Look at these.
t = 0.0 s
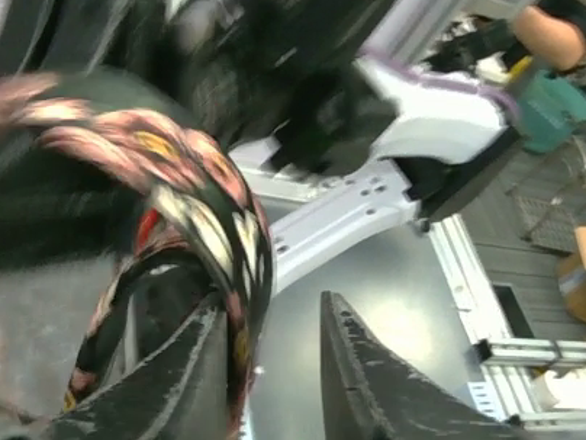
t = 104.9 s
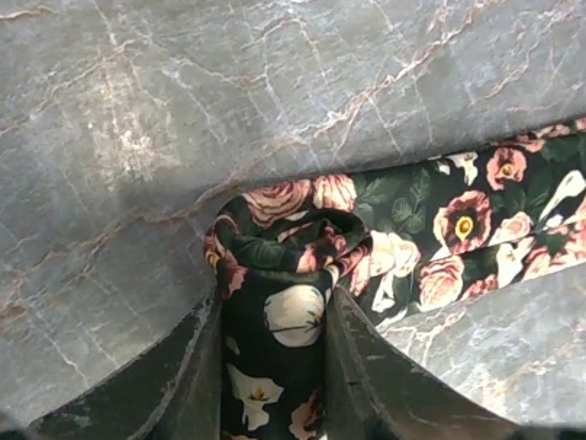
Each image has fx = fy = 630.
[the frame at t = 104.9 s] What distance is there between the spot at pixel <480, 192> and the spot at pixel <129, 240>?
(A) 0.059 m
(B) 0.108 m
B
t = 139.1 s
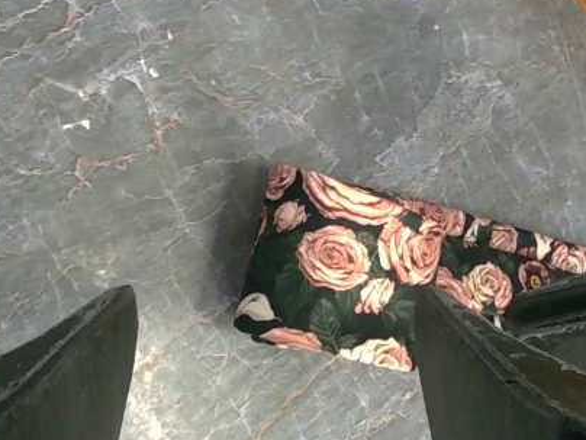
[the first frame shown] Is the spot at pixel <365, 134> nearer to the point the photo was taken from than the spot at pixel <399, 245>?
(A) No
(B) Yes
B
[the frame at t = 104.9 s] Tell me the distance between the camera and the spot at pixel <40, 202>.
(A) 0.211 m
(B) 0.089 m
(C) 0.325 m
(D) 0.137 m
D
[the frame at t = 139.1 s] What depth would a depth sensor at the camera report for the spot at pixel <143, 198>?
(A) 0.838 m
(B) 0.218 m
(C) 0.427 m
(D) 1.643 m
B
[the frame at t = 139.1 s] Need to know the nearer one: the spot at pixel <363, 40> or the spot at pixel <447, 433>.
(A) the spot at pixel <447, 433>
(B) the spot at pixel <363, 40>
A
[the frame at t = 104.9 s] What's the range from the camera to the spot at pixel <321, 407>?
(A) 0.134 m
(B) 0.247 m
A
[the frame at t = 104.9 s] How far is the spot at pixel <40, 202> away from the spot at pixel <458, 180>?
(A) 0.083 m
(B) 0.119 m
B
